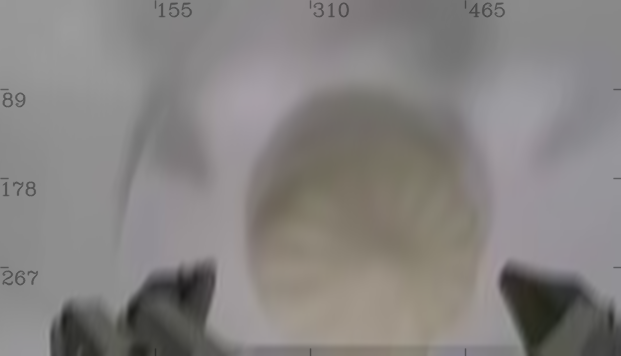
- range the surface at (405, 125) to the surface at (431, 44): 3 centimetres
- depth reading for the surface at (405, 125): 28 centimetres
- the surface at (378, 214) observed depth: 26 centimetres
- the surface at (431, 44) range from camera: 28 centimetres
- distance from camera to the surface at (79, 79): 28 centimetres
